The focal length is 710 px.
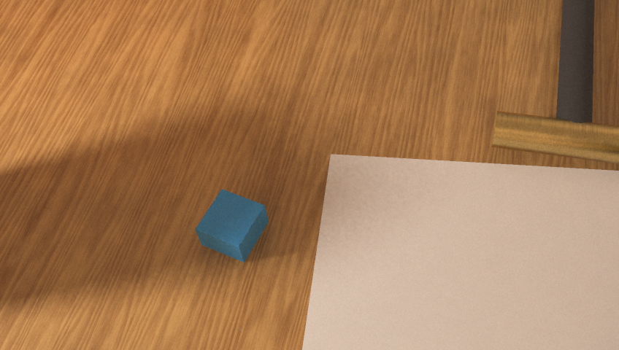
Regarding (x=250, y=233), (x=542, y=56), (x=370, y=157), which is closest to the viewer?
(x=250, y=233)

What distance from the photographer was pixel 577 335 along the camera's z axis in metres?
0.43

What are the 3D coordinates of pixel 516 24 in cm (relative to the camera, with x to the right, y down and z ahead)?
(17.3, -12.6, 59.4)

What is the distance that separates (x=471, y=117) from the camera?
0.54 meters

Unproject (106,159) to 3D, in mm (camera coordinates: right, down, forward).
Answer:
(-156, -12, 548)

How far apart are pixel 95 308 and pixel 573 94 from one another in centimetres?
36.6

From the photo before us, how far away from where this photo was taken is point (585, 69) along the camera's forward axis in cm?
52.4

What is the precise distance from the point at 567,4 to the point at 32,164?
17.42 inches

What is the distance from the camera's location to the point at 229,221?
47.9cm

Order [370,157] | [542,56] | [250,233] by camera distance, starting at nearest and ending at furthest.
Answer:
[250,233] < [370,157] < [542,56]

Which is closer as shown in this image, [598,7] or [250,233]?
[250,233]

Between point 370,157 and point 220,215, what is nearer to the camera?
point 220,215

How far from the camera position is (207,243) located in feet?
1.60

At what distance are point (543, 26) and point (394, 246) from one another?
246 mm

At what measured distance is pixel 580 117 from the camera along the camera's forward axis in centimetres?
49.8

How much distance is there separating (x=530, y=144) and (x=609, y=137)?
0.170 ft

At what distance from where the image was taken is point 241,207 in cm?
48.5

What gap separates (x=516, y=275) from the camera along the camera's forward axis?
1.509ft

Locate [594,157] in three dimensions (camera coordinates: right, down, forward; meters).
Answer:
(0.198, -0.012, 0.493)

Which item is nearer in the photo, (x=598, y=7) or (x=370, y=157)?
(x=370, y=157)

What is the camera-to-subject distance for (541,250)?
1.539ft

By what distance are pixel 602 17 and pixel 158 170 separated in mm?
384

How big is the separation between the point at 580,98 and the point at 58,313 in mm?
392
